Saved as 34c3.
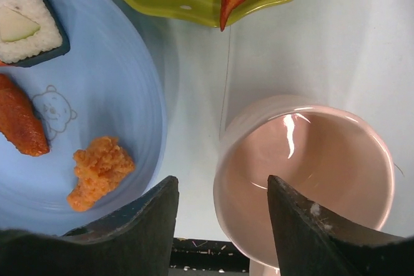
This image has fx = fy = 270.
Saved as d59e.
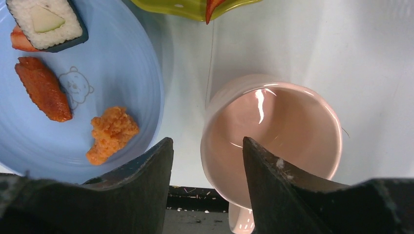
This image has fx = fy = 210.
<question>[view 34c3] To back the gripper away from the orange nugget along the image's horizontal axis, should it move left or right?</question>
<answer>right</answer>
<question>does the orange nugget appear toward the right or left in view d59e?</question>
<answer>left</answer>
